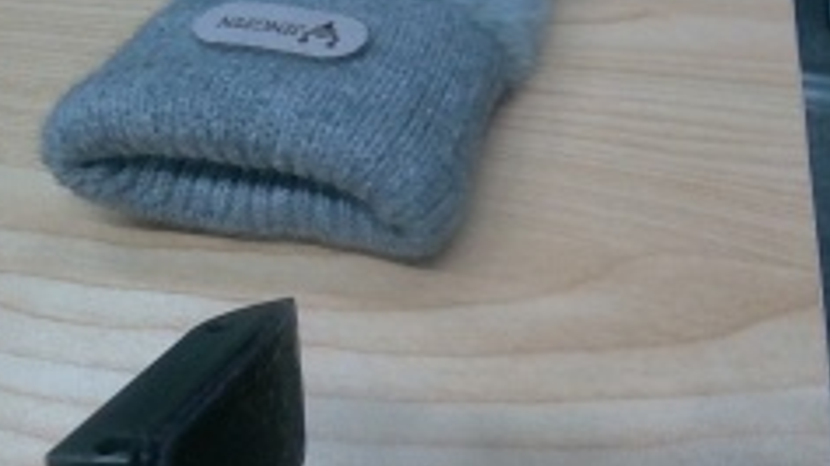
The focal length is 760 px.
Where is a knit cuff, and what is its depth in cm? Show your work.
Position in the image: (281, 141)
Endpoints: (84, 80), (479, 136)
Apparent size = sqrt((479 - 84)^2 + (136 - 80)^2) = 399 px
True size: about 7.9 cm
Depth = focal length * true size / apparent size = 760 * 7.9 / 399 = 15.0 cm
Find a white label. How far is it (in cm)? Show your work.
Position in the image: (292, 29)
Endpoints: (202, 17), (365, 40)
Apparent size = sqrt((365 - 202)^2 + (40 - 17)^2) = 165 px
True size: about 3.6 cm
Depth = focal length * true size / apparent size = 760 * 3.6 / 165 = 16.6 cm
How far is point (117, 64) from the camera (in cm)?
15.3
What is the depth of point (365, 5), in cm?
16.9
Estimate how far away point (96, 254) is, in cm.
16.5
